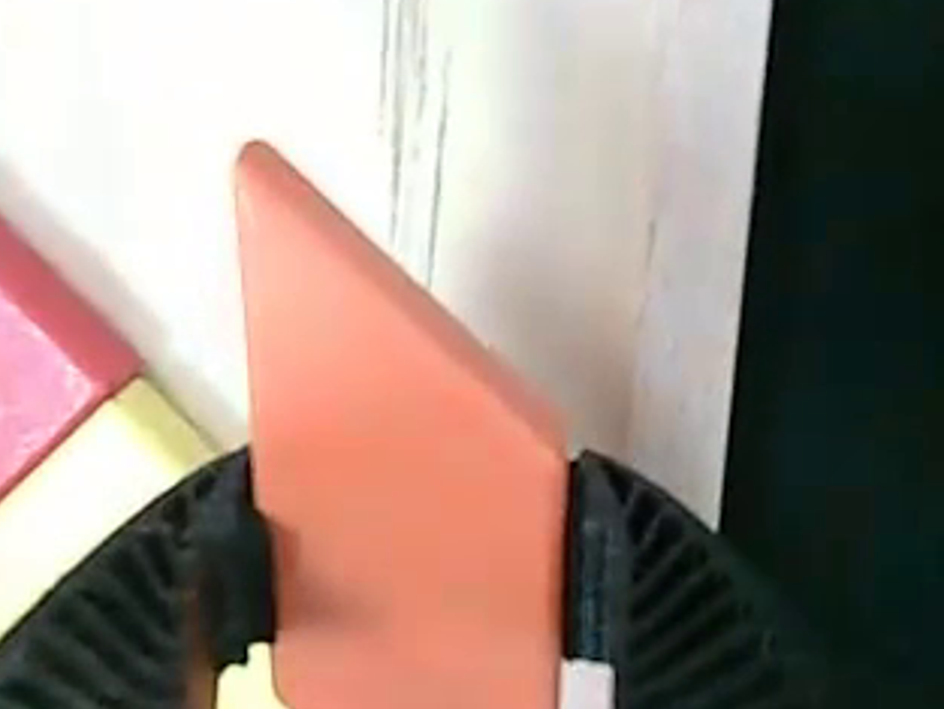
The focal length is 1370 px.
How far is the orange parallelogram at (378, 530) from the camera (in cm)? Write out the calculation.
Real size ≈ 2.6 cm
Edge pixels: (270, 537), (566, 519)
Size in the image = √((566 − 270)² + (537 − 519)²) = 297 px
Depth = focal length × real size / size in the image = 1370 × 2.6 / 297 = 12.0 cm
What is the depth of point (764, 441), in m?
0.142
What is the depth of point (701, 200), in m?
0.133
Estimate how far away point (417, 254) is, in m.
0.139
